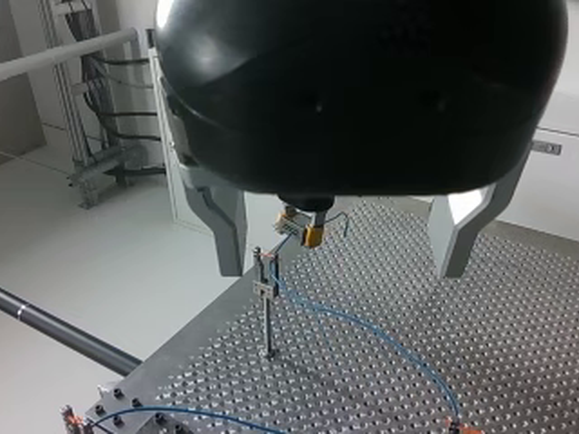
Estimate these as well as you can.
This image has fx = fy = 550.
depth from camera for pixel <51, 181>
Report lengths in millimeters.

About 2665 millimeters from the camera.

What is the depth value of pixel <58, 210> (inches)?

About 95.8 inches.

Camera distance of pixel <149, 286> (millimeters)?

1968 millimeters.

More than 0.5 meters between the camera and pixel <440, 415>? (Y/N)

Y

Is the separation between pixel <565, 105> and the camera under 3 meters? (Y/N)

Y

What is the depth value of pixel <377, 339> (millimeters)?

Roughly 765 millimeters from the viewpoint.

